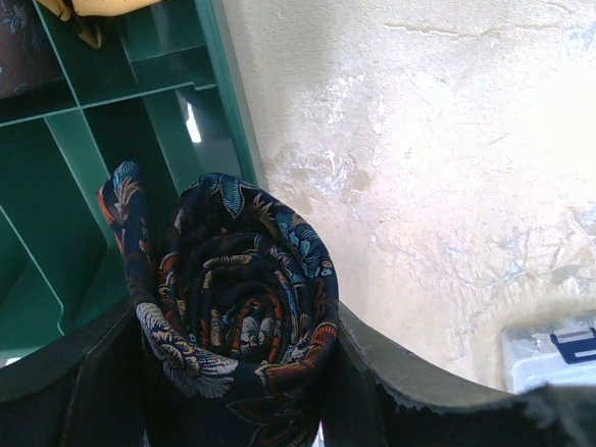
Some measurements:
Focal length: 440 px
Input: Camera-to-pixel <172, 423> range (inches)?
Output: 3.9 in
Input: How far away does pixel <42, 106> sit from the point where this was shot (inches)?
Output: 6.8 in
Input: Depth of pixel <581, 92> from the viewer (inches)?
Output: 9.5 in
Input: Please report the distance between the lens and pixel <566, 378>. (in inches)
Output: 12.0 in
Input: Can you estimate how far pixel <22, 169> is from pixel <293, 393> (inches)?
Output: 7.6 in
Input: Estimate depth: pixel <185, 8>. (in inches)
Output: 8.4 in
